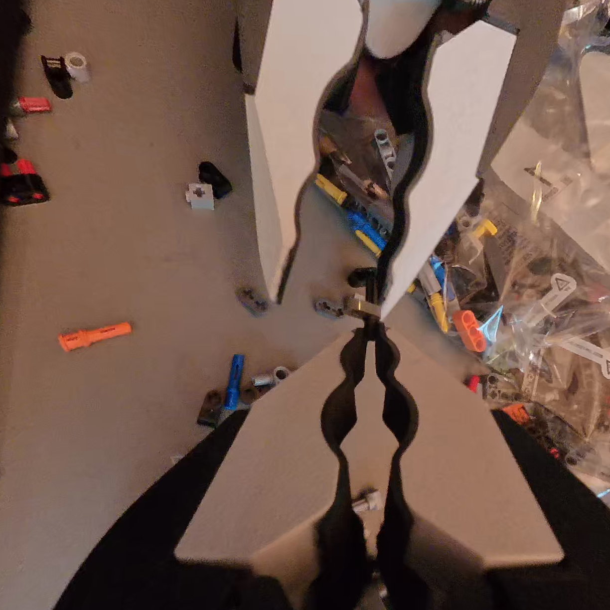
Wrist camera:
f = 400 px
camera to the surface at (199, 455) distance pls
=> 8.2 cm.
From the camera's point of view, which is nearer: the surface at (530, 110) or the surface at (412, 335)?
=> The surface at (412, 335).
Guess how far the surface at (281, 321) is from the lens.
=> 19.8 cm.
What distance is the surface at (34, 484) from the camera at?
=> 15.7 cm.
